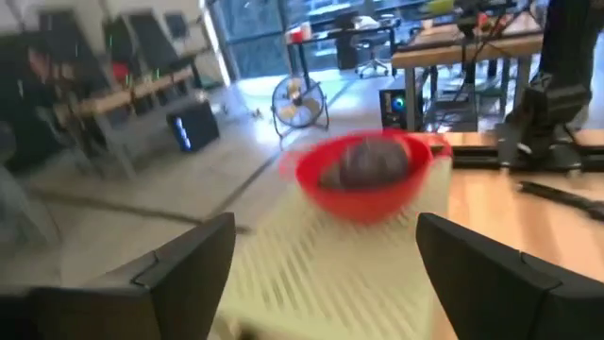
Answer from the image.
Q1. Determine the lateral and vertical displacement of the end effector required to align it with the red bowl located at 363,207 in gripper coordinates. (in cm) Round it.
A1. 5 cm right; 8 cm down

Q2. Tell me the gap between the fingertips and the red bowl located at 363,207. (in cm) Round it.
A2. 19 cm

